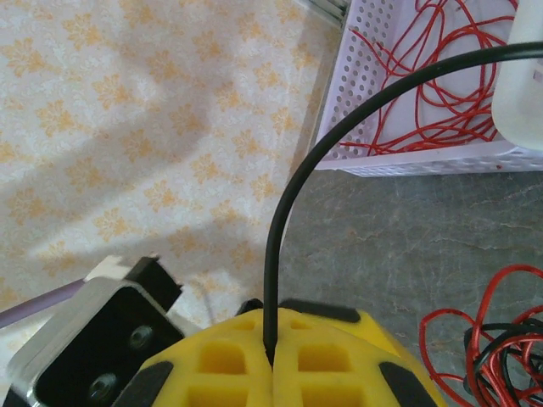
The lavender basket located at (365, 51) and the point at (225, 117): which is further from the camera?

The point at (225, 117).

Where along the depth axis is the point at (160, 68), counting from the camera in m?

Approximately 0.569 m.

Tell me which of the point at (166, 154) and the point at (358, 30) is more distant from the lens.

The point at (166, 154).

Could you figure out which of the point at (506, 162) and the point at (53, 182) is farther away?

The point at (53, 182).

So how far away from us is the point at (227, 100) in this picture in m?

Approximately 0.626 m.

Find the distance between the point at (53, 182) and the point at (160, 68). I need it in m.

Approximately 0.256 m.

